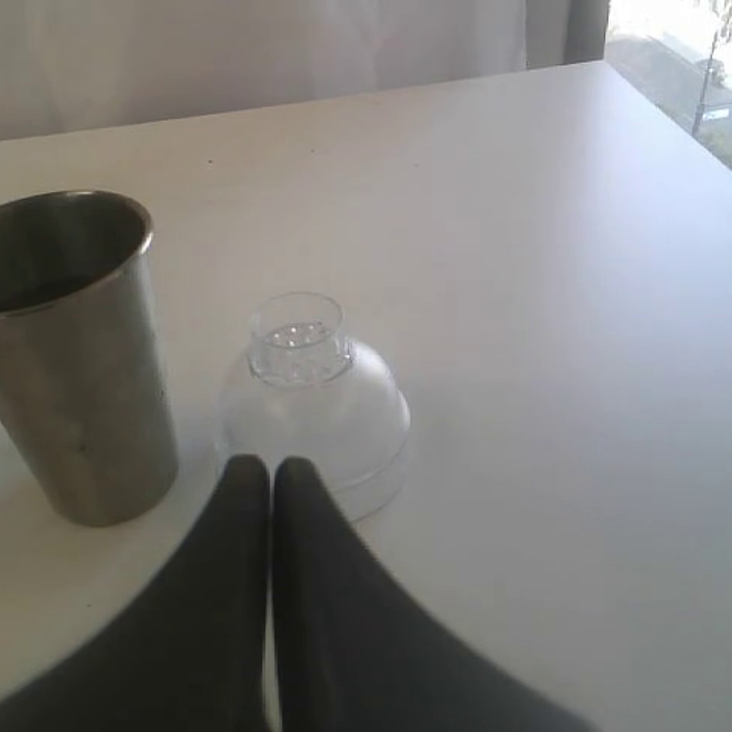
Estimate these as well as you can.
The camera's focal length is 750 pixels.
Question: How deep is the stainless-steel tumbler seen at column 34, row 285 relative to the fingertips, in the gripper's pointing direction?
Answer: 20.6 cm

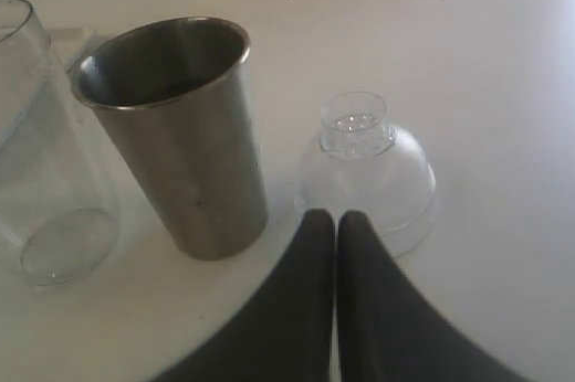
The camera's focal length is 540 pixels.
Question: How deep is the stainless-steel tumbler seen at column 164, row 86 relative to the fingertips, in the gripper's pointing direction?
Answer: 20.6 cm

